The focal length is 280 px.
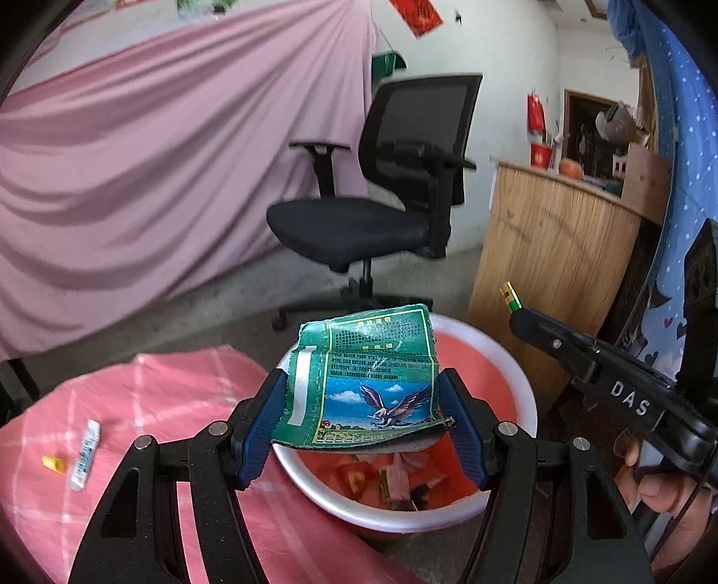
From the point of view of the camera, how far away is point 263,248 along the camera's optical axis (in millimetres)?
993

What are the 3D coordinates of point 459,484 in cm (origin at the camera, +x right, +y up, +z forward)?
(16.9, -30.9, 37.5)

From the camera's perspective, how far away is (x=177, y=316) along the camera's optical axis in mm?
954

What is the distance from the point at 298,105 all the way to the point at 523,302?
0.982 metres

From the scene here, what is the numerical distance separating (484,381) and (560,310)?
0.436 metres

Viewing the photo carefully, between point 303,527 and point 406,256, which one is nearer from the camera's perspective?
point 303,527

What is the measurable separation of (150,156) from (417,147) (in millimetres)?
801

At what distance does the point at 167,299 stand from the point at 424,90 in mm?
1155

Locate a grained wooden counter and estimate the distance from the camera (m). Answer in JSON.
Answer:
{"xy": [552, 252], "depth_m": 0.542}

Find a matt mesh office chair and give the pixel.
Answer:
[404,180]

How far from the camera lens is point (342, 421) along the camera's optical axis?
102 mm

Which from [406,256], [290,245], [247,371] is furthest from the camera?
[406,256]

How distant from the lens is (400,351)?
0.402ft

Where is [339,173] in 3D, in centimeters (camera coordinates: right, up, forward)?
(-8.3, 50.5, 99.0)

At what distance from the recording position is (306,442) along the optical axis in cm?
9.4

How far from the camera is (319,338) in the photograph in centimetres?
12.4

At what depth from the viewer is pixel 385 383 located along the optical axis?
4.37 inches

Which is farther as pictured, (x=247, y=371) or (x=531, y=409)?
(x=247, y=371)

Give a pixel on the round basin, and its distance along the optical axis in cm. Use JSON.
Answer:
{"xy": [484, 374], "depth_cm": 31.5}

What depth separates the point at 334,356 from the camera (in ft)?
0.389

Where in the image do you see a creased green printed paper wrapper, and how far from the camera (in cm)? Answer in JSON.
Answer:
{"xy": [373, 382], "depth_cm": 11.1}
